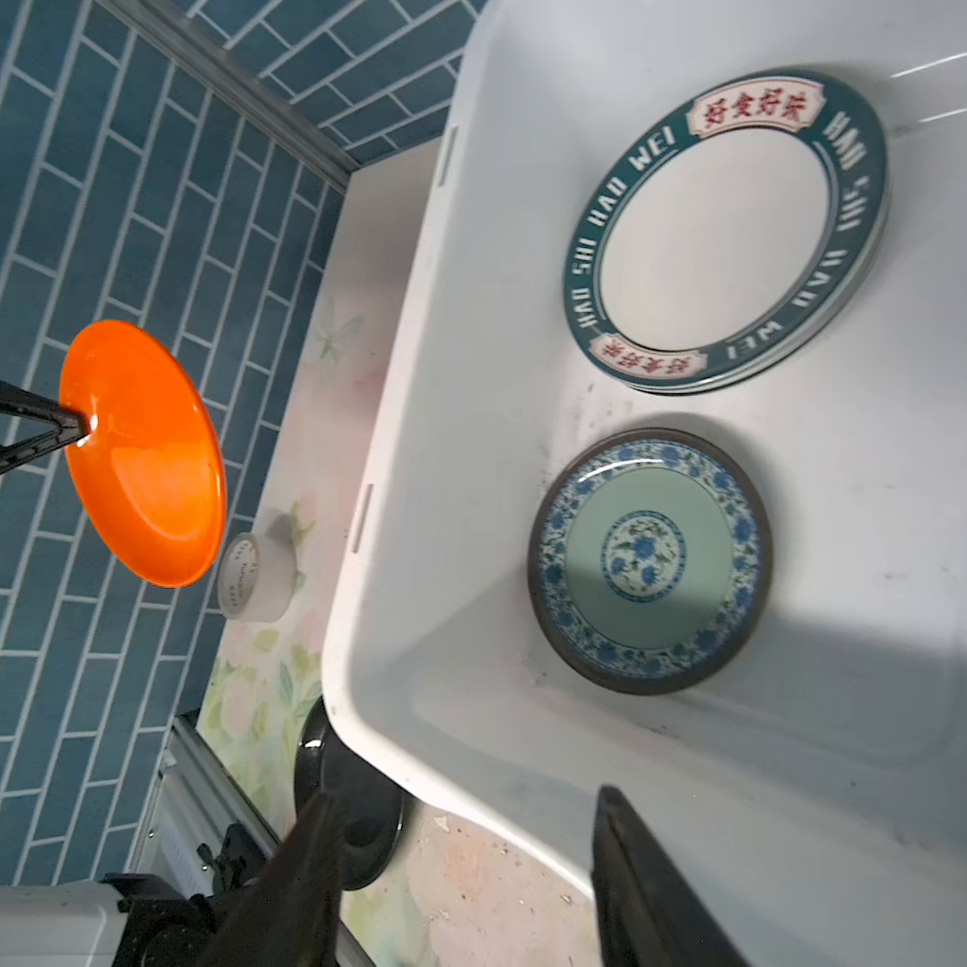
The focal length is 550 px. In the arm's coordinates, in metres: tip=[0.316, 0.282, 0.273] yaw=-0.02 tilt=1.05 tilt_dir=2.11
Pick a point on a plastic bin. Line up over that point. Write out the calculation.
Plastic bin: pixel (935, 780)
Spot straight below the gripper: (796, 755)
Error right in the image ≈ 0.052 m
Error up in the image ≈ -0.008 m
Image right, in the arm's axes = (cos(yaw), sin(yaw)) = (cos(-0.02), sin(-0.02)) = (1.000, -0.020)
Image up, in the arm's axes = (-sin(yaw), cos(yaw)) = (0.020, 1.000)
Move = error right × image right + error up × image up = 0.052 × (1.000, -0.020) + (-0.008) × (0.020, 1.000) = (0.052, -0.009) m
Target = tip + move = (0.316, 0.282) + (0.052, -0.009) = (0.368, 0.273) m
Distance to move = √(0.052² + (-0.009)²) = 0.053 m
Lined up before the move (within 0.02 m)? 0.053 ≥ 0.02, so no
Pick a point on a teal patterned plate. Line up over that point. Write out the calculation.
Teal patterned plate: pixel (650, 541)
Spot straight below the gripper: (796, 755)
Error right in the image ≈ -0.055 m
Error up in the image ≈ 0.114 m
Image right, in the arm's axes = (cos(yaw), sin(yaw)) = (cos(-0.02), sin(-0.02)) = (1.000, -0.020)
Image up, in the arm's axes = (-sin(yaw), cos(yaw)) = (0.020, 1.000)
Move = error right × image right + error up × image up = -0.055 × (1.000, -0.020) + 0.114 × (0.020, 1.000) = (-0.053, 0.115) m
Target = tip + move = (0.316, 0.282) + (-0.053, 0.115) = (0.263, 0.397) m
Distance to move = √((-0.053)² + 0.115²) = 0.127 m
Lined up before the move (within 0.02 m)? 0.127 ≥ 0.02, so no
